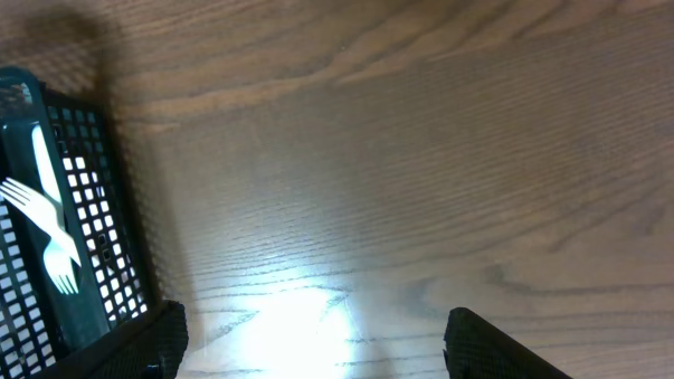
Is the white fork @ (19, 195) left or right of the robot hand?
Left
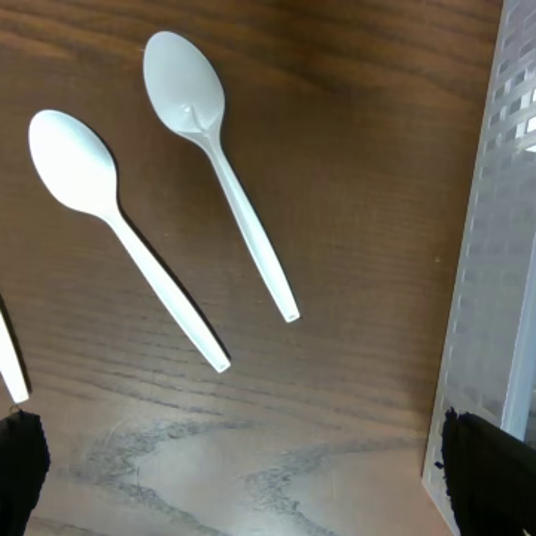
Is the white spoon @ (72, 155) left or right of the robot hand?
Left
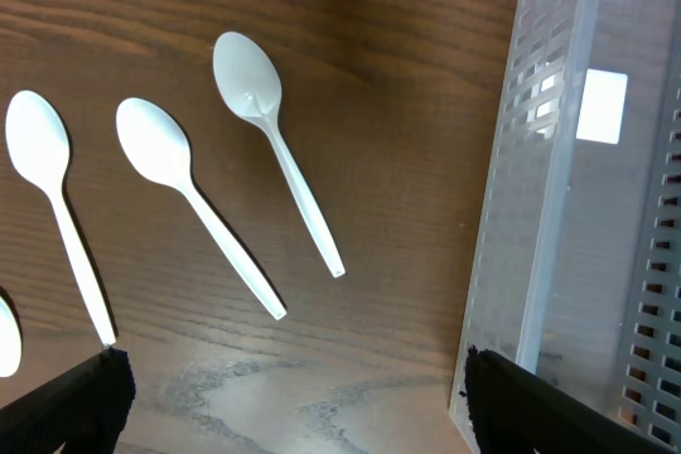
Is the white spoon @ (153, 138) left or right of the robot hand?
Left
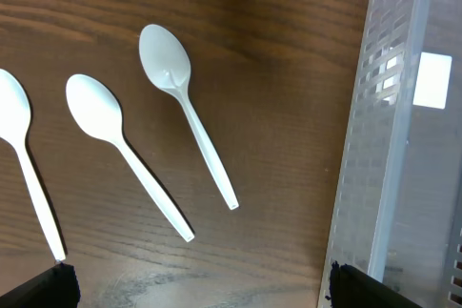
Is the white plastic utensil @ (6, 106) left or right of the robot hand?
Left
